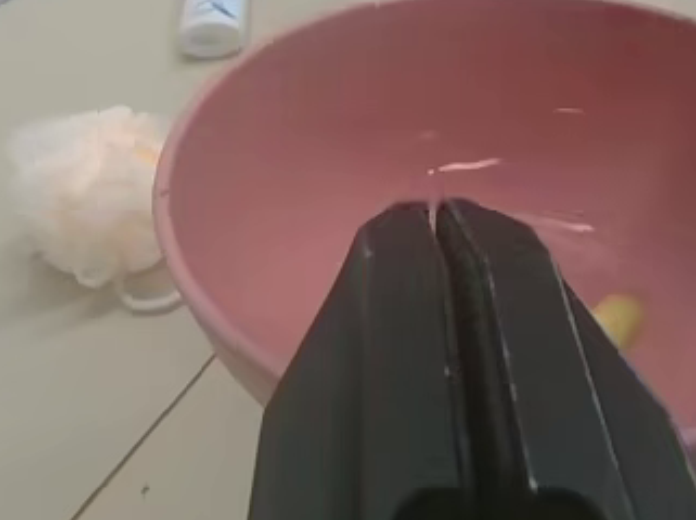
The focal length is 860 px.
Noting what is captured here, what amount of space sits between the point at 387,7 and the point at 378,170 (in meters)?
0.039

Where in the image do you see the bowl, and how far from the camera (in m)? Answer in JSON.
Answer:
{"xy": [311, 111], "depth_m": 0.195}

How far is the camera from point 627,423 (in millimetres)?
63

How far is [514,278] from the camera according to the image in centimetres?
7.4

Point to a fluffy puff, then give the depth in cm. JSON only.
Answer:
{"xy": [87, 185], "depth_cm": 39.4}

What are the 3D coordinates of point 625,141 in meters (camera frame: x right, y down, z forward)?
(0.067, -0.029, 0.204)

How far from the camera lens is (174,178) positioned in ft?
0.501

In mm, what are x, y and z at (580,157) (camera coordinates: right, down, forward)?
(58, -26, 209)

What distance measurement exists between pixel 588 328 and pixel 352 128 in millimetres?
139

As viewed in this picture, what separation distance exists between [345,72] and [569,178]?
0.062 metres

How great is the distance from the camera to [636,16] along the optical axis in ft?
0.635

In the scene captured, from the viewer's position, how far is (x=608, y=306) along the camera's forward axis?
7.76 inches

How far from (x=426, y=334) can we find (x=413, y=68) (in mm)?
146

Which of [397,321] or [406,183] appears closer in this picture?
[397,321]

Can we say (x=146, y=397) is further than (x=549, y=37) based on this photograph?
Yes

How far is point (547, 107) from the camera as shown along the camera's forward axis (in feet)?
0.683

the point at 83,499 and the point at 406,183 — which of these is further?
the point at 83,499

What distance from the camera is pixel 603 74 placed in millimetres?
201

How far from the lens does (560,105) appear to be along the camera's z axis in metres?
0.207
